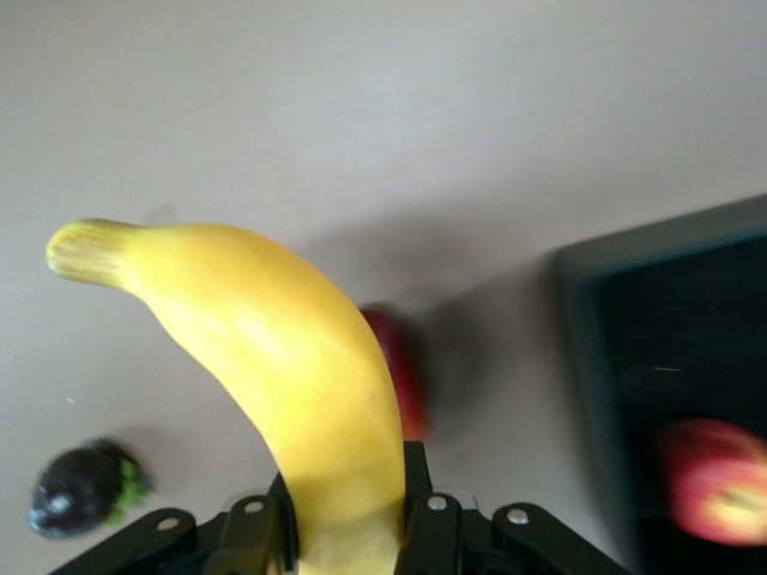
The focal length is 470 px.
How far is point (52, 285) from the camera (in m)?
0.333
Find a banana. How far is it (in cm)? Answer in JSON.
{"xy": [270, 326], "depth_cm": 11.0}
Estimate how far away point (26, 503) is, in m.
0.384
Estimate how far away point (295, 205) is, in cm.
30.7
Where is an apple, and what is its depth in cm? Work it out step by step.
Location: (712, 460)
Endpoints: (711, 419), (711, 540)
Apparent span = 540 - 419 = 121 px
Physical span ≈ 7.3 cm
Depth = focal length · physical span / apparent span = 470 · 7.3 / 121 = 28.4 cm
